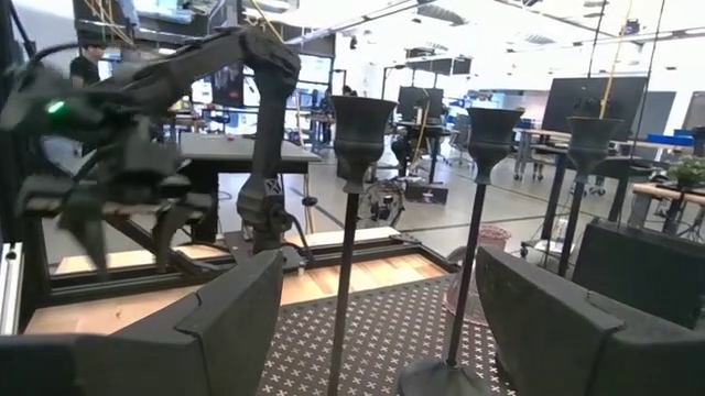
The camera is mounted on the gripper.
How far vertically does the black candle stick holder located at (x=593, y=131) sit from the gripper's forward line, in the gripper's own frame (mm)? Count up as positive.
14

how far left or right do the fingers have to go to be in line with the black candle stick holder located at (x=593, y=131)
Use mm. Use signs: + is right.
157

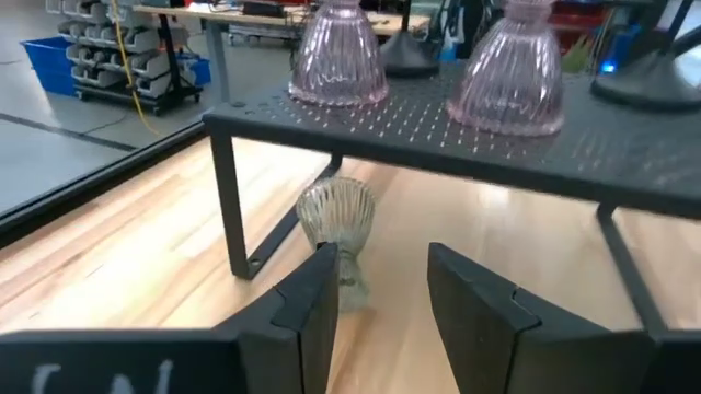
How far vertically does the black perforated rectangular tray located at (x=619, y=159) sit from the gripper's forward line, in the gripper's own frame (mm)? Positive means up.
14

how far left or right do the fingers have to go to be in line with the black perforated rectangular tray
Use mm. Use signs: + is right.
124

